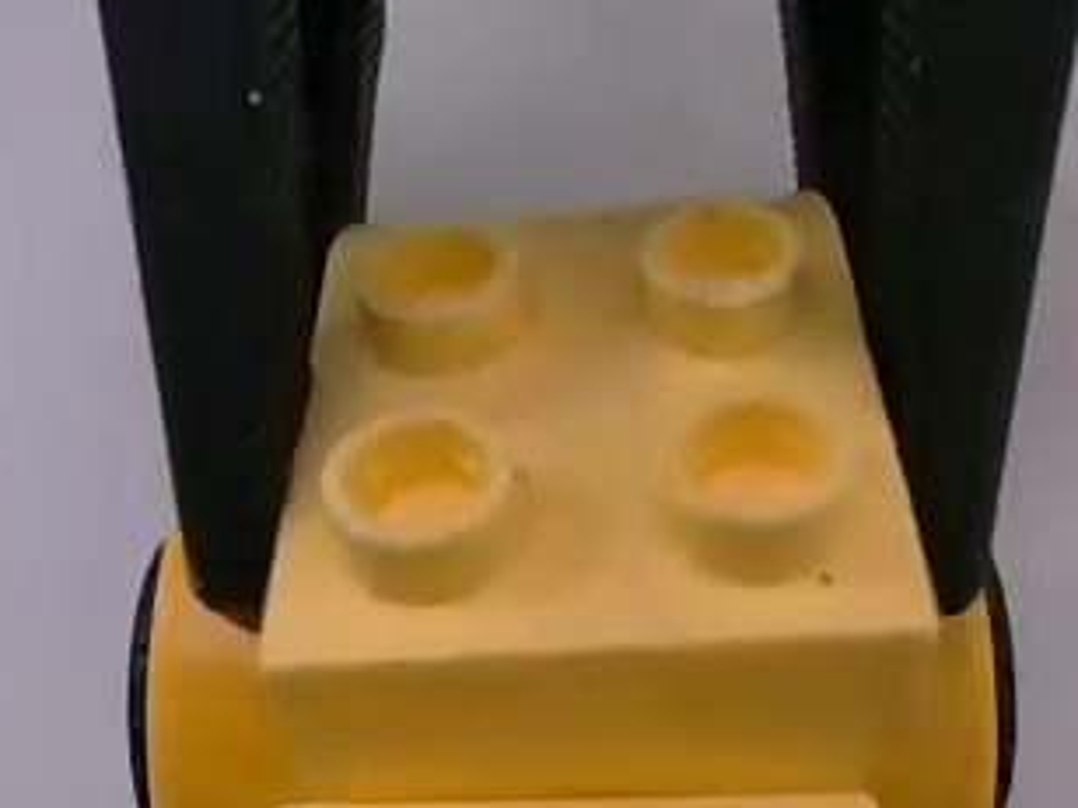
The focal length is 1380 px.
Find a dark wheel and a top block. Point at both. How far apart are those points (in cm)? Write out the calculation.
Dark wheel: at (134, 729), depth ≈ 9.4 cm
Top block: at (600, 498), depth ≈ 7.5 cm
Difference across the image ≈ 3.6 cm
Depth difference = 9.4 - 7.5 = 1.9 cm
Distance = √(difference across the image² + depth difference²) = √(3.6² + 1.9²) = 4.1 cm
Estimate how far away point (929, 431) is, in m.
0.079
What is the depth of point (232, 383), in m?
0.073
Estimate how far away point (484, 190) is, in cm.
17.6
